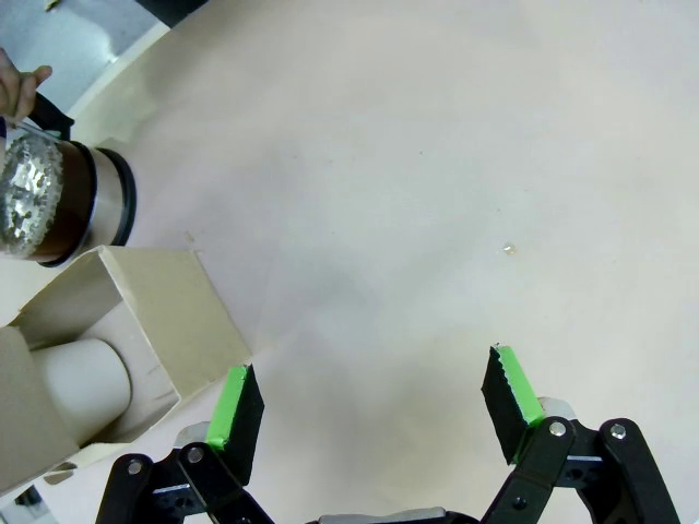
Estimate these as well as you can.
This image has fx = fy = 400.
1. Give me the range from the camera to the carrier near (164, 317). Use inches. No need to be exact. Reply in plain English.
Around 7 inches.
2. Depth estimate for the dark drink near (69, 213), please. Use inches. No need to be exact. Reply in plain English.
Its depth is about 8 inches.
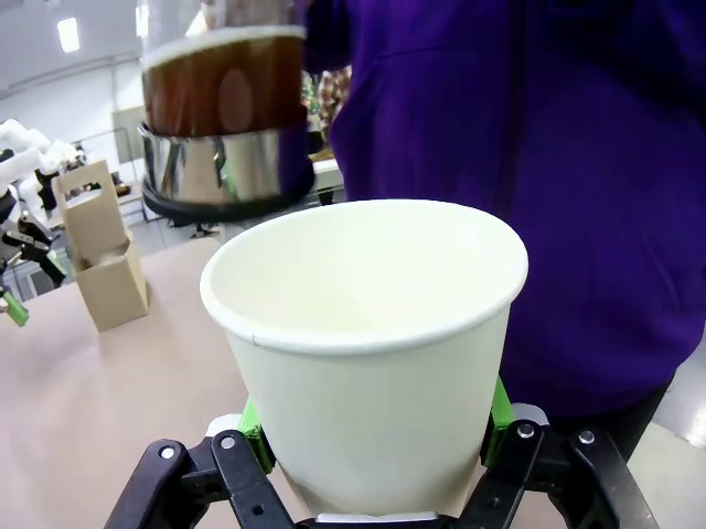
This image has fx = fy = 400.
3. Give me the range from the camera to pixel (388, 494). Use inches. No need to be exact. Reply in plain English.
Around 4 inches.
4. Depth estimate for pixel (115, 446), please. Use inches. No need to be exact. Reply in plain English.
Its depth is about 11 inches.
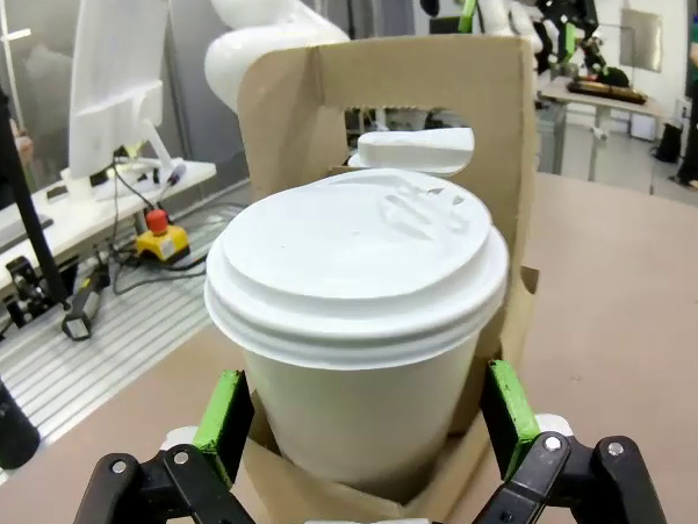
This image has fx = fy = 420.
5. Give me the range from the camera to pixel (527, 151). Use inches. No need to be exact. Reply in plain English.
Around 5 inches.
6. Depth estimate for the cup near (359, 328), please. Use inches. No need to be exact. Reply in plain English.
Its depth is about 3 inches.
